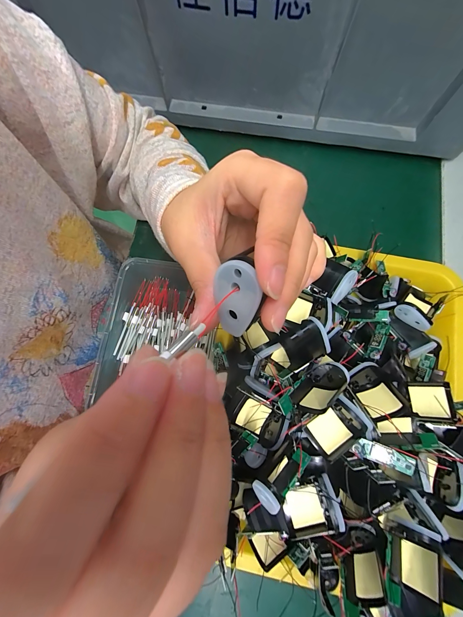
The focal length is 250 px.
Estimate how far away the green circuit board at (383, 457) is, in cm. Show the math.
Edges: (355, 443), (414, 472)
True span ≈ 5.1 cm
Span in the image = √((414 - 355)² + (472 - 443)²) = 66 px
Depth = focal length · true span / span in the image = 250 · 5.1 / 66 = 19.3 cm
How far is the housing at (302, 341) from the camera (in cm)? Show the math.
Edges: (285, 353), (325, 331)
True span ≈ 3.9 cm
Span in the image = √((325 - 285)² + (353 - 331)²) = 46 px
Depth = focal length · true span / span in the image = 250 · 3.9 / 46 = 21.2 cm
